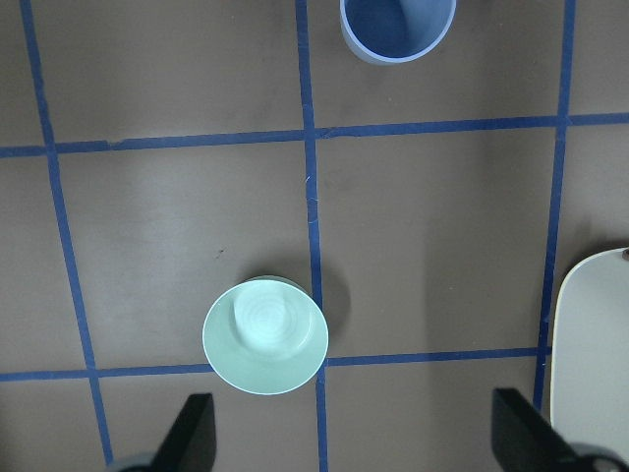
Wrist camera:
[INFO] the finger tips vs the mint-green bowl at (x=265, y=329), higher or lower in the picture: Lower.
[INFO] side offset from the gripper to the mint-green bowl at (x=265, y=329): 66 millimeters left.
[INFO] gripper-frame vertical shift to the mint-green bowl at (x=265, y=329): 74 millimeters down.
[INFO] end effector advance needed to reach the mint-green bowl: 308 millimeters.
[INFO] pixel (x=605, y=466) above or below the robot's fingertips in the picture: Below.
